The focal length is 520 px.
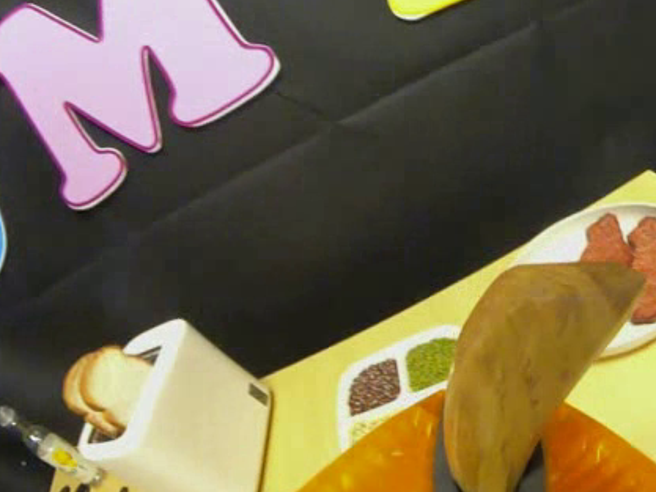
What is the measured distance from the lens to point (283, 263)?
693mm

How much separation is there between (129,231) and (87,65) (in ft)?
0.826

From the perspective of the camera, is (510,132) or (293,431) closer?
(293,431)

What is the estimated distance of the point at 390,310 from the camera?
736mm

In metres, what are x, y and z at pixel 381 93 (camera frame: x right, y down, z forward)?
(0.061, -0.214, 0.601)

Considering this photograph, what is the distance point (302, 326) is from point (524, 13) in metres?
0.586

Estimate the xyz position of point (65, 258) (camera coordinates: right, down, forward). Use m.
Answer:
(-0.397, 0.037, 0.677)

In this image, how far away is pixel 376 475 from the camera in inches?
3.99

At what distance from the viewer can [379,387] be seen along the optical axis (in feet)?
1.641

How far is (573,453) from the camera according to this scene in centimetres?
9.7

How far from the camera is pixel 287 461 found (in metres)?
0.506

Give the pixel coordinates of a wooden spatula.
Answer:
(519, 348)

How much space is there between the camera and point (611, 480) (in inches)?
3.31

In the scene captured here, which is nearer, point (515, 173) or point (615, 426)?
point (615, 426)

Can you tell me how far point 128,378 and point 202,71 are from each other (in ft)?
1.318

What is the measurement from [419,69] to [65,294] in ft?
2.091

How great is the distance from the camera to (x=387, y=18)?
560 mm

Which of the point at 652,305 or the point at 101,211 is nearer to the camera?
the point at 652,305
